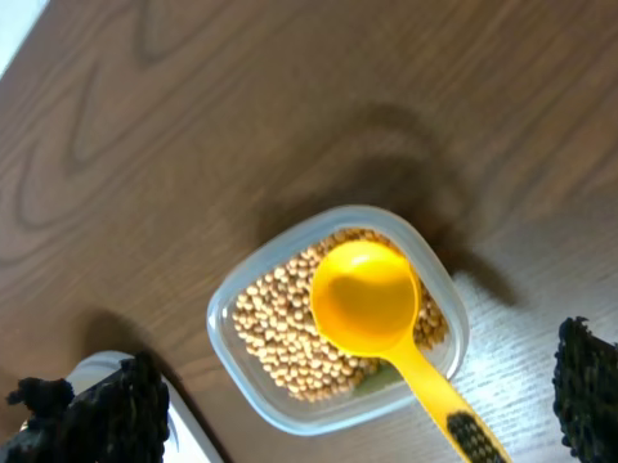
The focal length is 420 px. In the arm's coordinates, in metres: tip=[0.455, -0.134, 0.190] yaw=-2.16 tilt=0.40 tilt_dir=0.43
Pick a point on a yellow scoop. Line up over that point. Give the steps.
Yellow scoop: at (365, 283)
Going straight down, the gripper lands at: (449, 219)
Gap right in the image ~ -0.042 m
Gap up in the image ~ -0.031 m
Image right, in the arm's axes = (cos(yaw), sin(yaw)) = (cos(-2.16), sin(-2.16)) = (-0.556, -0.831)
Image up, in the arm's axes = (-sin(yaw), cos(yaw)) = (0.831, -0.556)
Move = gap right * image right + gap up * image up = -0.042 * (-0.556, -0.831) + (-0.031) * (0.831, -0.556) = (-0.002, 0.052) m
Target = tip + move = (0.455, -0.134) + (-0.002, 0.052) = (0.453, -0.082) m
Length of the move = sqrt((-0.002)**2 + 0.052**2) = 0.052 m
Lined up before moving (within 0.02 m)? 0.052 >= 0.02, so no
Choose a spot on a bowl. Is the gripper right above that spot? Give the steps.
Bowl: at (304, 418)
Going straight down, the gripper lands at: (449, 219)
Gap right in the image ~ -0.079 m
Gap up in the image ~ -0.129 m
Image right, in the arm's axes = (cos(yaw), sin(yaw)) = (cos(-2.16), sin(-2.16)) = (-0.556, -0.831)
Image up, in the arm's axes = (-sin(yaw), cos(yaw)) = (0.831, -0.556)
Move = gap right * image right + gap up * image up = -0.079 * (-0.556, -0.831) + (-0.129) * (0.831, -0.556) = (-0.063, 0.137) m
Target = tip + move = (0.455, -0.134) + (-0.063, 0.137) = (0.392, 0.003) m
Length of the move = sqrt((-0.063)**2 + 0.137**2) = 0.151 m
Lined up (within 0.02 m)? 0.151 >= 0.02, so no
